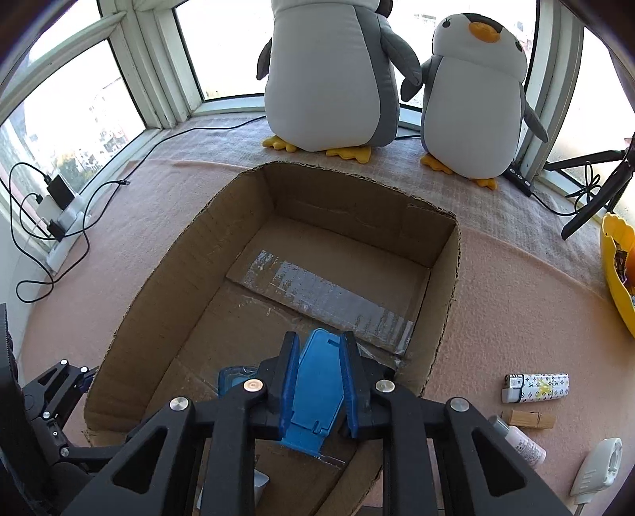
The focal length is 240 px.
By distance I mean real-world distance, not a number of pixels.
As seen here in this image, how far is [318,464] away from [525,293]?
0.725 ft

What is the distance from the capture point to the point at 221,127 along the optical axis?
35.2 cm

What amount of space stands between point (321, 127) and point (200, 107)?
0.396 metres

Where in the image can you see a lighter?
(536, 387)

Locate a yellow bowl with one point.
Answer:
(615, 286)

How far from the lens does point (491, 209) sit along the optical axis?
21.9cm

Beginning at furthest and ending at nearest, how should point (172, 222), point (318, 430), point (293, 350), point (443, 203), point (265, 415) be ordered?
point (172, 222) > point (443, 203) > point (318, 430) > point (293, 350) > point (265, 415)

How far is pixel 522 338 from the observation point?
0.148m

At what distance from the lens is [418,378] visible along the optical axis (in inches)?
4.02

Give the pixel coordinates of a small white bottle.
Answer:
[522, 443]

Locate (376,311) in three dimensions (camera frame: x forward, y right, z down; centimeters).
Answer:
(16.9, 4.1, 2.5)

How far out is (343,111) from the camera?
224 mm

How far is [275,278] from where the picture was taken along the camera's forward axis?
19.0cm

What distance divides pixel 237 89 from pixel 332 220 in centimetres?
43.6

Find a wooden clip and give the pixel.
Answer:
[526, 419]

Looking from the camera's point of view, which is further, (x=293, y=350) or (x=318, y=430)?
(x=318, y=430)

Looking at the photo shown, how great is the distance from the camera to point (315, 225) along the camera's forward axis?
0.212 meters

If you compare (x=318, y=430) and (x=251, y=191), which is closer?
(x=318, y=430)

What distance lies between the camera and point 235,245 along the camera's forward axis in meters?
0.198

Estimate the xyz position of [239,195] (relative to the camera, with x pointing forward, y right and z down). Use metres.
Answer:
(0.182, -0.064, -0.065)

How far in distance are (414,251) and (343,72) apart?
0.197 m

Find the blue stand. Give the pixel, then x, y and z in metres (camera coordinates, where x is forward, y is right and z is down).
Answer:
(318, 381), at (0.141, 0.000, 0.064)
